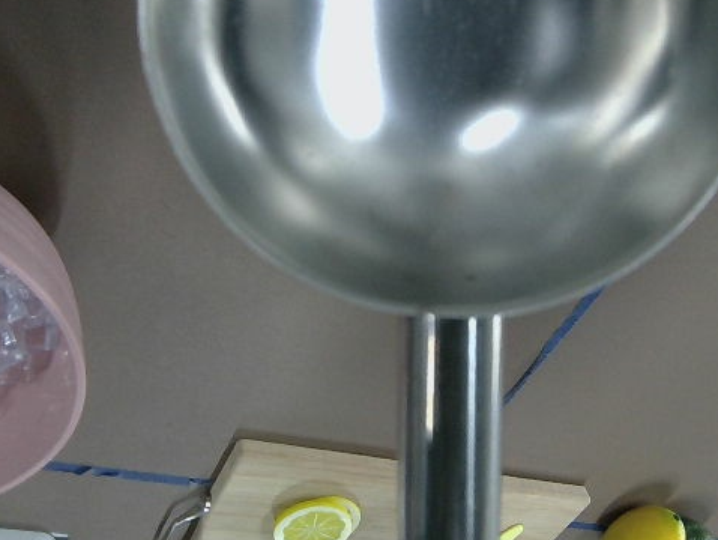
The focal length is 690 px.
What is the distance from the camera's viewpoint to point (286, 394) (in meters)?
0.485

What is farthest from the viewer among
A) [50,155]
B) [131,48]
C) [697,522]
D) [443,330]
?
[697,522]

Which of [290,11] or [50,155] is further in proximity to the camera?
[50,155]

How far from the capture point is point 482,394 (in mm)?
110

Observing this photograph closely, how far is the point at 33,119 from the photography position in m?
0.329

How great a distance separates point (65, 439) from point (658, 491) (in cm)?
55.8

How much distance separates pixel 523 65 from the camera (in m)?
0.128

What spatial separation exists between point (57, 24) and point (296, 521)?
0.379 m

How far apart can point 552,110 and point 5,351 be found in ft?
0.994

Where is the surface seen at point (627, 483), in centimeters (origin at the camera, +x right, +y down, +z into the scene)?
(25.0, 19.9, 64.9)

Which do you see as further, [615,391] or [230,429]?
[615,391]

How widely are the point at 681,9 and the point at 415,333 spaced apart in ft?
0.265

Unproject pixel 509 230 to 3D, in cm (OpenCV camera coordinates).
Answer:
(2.8, -0.7, 12.9)

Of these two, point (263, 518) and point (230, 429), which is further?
point (263, 518)

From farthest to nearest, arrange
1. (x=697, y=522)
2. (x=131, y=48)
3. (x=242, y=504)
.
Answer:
(x=697, y=522)
(x=242, y=504)
(x=131, y=48)

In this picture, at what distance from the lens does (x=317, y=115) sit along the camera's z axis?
0.425 feet

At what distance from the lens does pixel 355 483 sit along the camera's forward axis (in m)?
0.539

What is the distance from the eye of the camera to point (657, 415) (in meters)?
0.584

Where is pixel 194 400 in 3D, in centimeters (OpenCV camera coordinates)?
(-11.0, 8.7, 47.3)

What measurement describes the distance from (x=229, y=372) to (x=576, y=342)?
24.7cm

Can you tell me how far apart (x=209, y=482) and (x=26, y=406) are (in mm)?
203

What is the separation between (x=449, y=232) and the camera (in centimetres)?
12.8

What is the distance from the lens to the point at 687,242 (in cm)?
45.7
